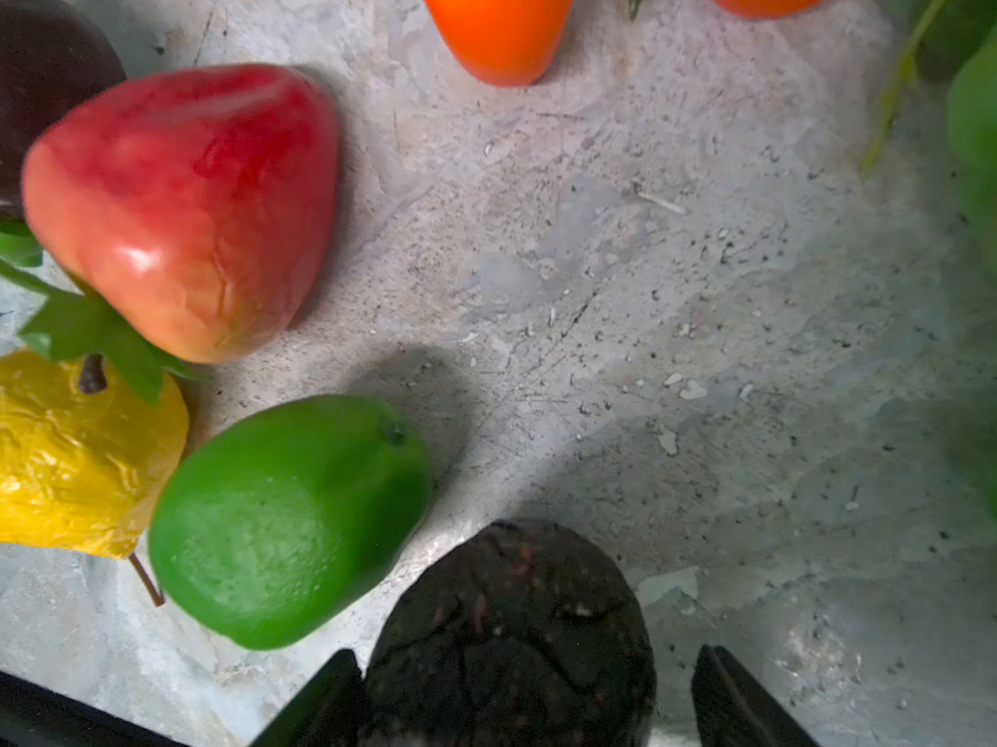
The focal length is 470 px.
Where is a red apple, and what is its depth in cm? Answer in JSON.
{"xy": [179, 185], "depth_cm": 9.4}
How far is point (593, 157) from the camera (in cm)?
11.4
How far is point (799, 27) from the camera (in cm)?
10.1
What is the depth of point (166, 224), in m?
0.094
